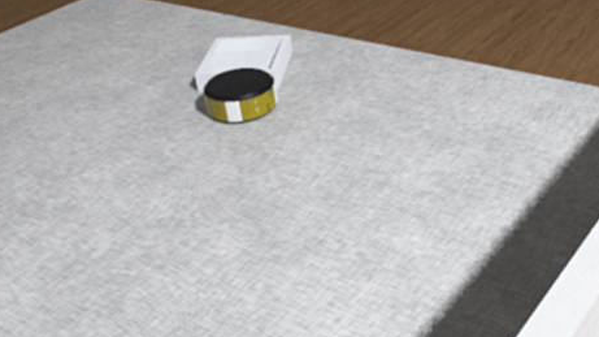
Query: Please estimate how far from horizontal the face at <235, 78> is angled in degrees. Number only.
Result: 0
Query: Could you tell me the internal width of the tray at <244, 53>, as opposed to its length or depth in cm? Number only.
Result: 8.8
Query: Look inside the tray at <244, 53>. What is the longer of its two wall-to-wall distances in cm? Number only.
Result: 9.8
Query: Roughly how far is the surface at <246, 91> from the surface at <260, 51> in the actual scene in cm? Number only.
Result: 17.9
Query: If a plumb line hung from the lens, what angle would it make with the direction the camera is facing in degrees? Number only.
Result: 59
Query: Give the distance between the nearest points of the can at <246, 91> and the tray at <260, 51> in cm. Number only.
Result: 0.6
